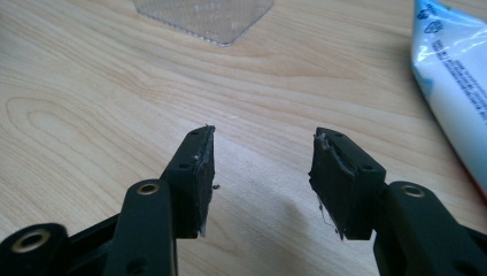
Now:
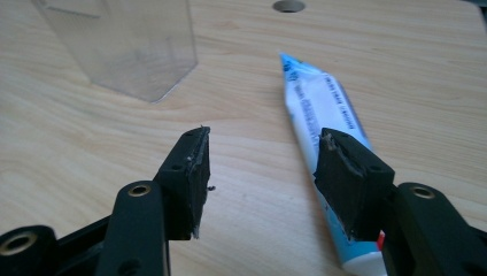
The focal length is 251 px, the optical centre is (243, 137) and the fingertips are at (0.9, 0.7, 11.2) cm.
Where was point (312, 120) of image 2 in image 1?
[474, 89]
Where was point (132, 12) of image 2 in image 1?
out of view
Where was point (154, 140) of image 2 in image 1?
[230, 93]
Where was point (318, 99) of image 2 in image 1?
[478, 61]
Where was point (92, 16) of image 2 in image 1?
out of view
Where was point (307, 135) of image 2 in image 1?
[466, 108]
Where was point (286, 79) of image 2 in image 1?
[421, 31]
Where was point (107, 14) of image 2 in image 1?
out of view
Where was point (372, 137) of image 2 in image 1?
out of view
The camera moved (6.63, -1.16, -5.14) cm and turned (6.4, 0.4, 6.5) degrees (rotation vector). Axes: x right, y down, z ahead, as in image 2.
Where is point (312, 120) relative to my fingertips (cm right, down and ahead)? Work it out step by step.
In image 1: (474, 89)
Lens distortion: small
Corrected for the turn = (474, 89) rotated by (-6.4, -0.4, -6.5) degrees = (461, 93)
Disparity in x = 461 - 312 = 149 px
Pixels from centre = 461 - 243 = 218 px
Depth = (focal length * move right - pixels from centre * move ahead) / disparity = (251 * 6.63 - 218 * (-5.14)) / 149 = (1664.13 - (-1120.52)) / 149 = 2784.65 / 149 = 18.7 cm
Right of the camera = (x - centre x) * depth / focal length = (312 - 243) * 18.7 / 251 = 5.1 cm
Down from the camera = (y - centre y) * depth / focal length = (120 - 137) * 18.7 / 251 = -1.3 cm
Offset = (right, down, depth) - fingertips = (5.1, -1.3, 18.7) - (0.9, 0.7, 11.2) = (4.2, -2.0, 7.5) cm
Is that point where the fingertips would close? no
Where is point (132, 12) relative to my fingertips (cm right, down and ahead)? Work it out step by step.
In image 1: out of view, so can't triangulate
Depth ~ 18.7 cm
Right of the camera ~ -8.3 cm
Down from the camera ~ -9.5 cm
Offset = (right, down, depth) - fingertips = (-8.3, -9.5, 18.7) - (0.9, 0.7, 11.2) = (-9.2, -10.2, 7.5) cm
Is that point where the fingertips would close? no
